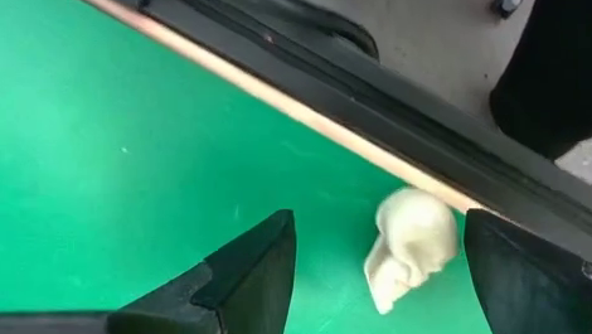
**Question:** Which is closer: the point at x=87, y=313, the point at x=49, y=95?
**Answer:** The point at x=87, y=313.

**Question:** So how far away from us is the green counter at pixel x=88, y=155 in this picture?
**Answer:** 117 millimetres.

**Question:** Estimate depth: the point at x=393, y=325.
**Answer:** 112 millimetres.

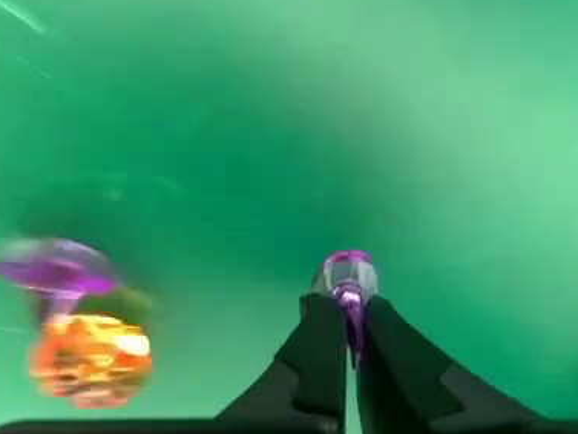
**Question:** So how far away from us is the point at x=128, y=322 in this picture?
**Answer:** 115 millimetres.

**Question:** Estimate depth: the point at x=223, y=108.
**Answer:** 104 millimetres.

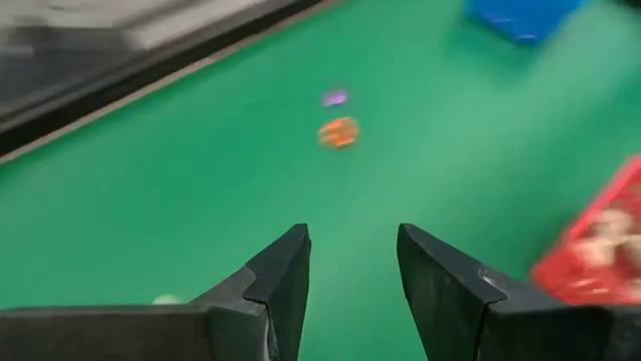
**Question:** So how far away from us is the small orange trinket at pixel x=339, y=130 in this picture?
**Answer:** 264 millimetres.

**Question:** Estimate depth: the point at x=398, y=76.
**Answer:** 321 millimetres.

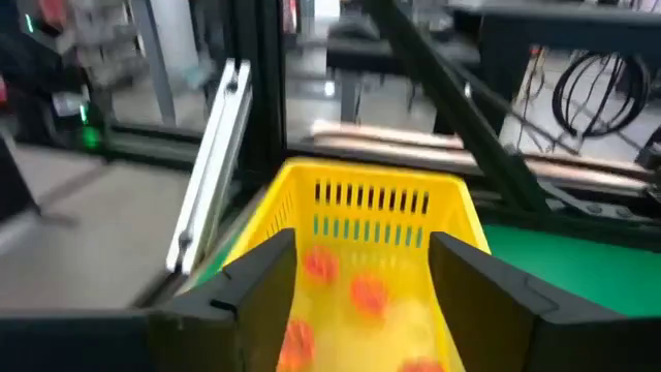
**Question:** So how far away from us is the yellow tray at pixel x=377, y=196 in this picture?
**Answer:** 210 millimetres.

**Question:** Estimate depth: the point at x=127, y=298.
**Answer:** 196 millimetres.

